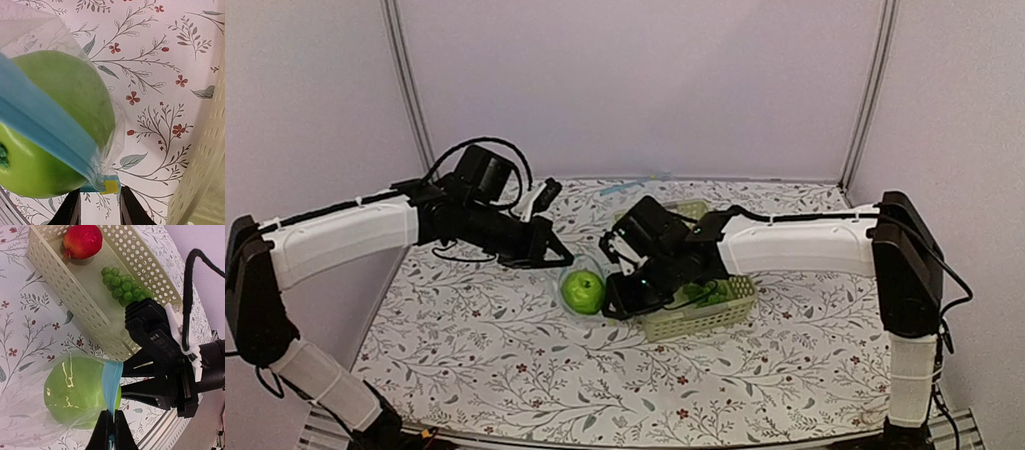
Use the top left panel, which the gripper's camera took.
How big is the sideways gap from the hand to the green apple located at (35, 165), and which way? Left by 1.0 inches
